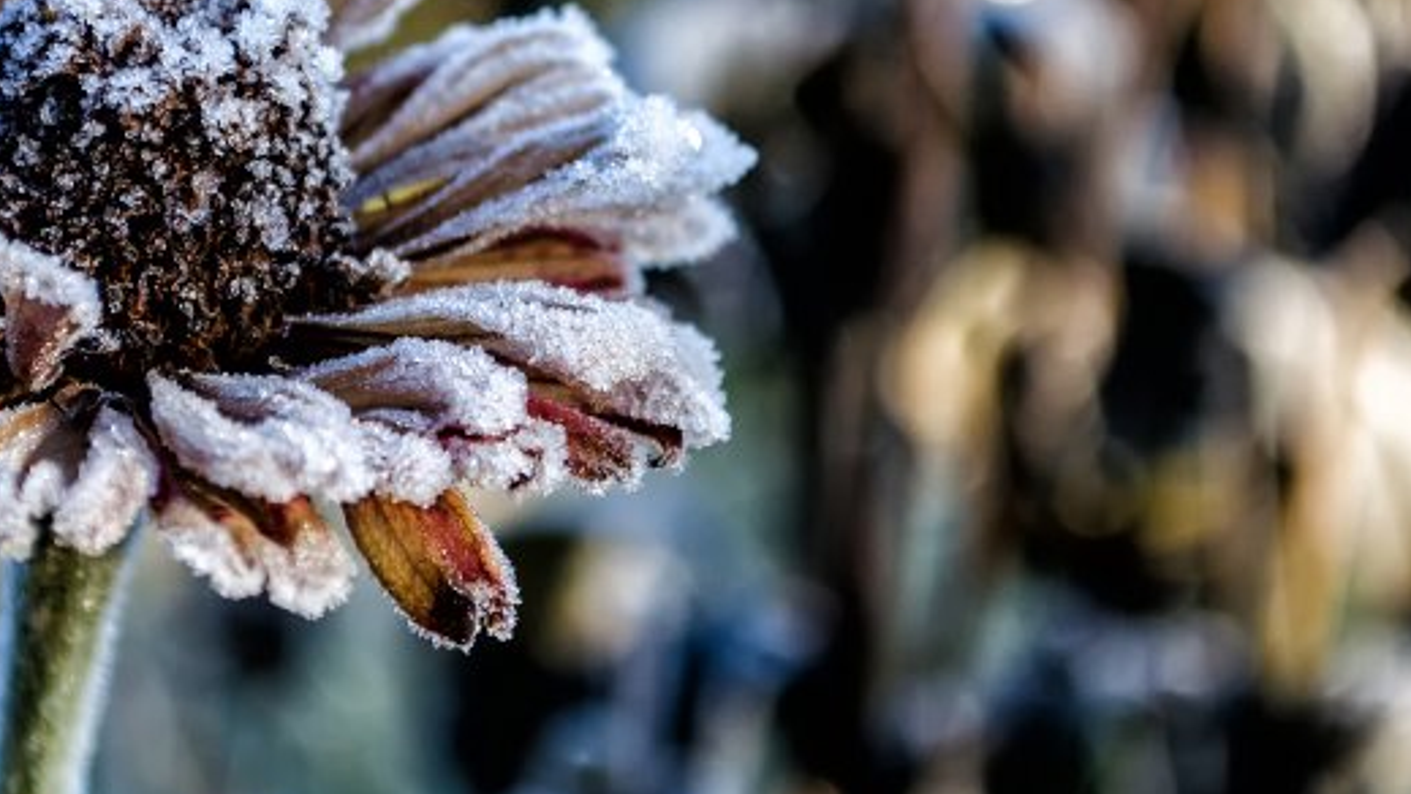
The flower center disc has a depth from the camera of 18cm.
